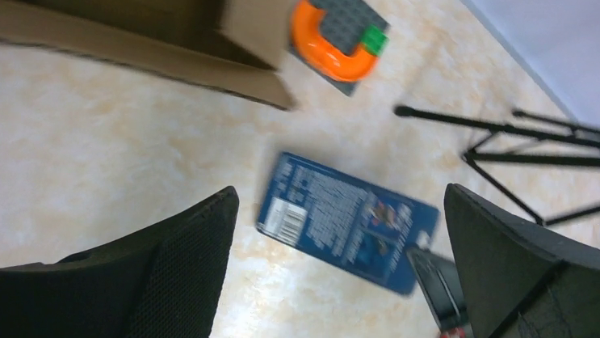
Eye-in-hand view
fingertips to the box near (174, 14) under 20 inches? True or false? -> true
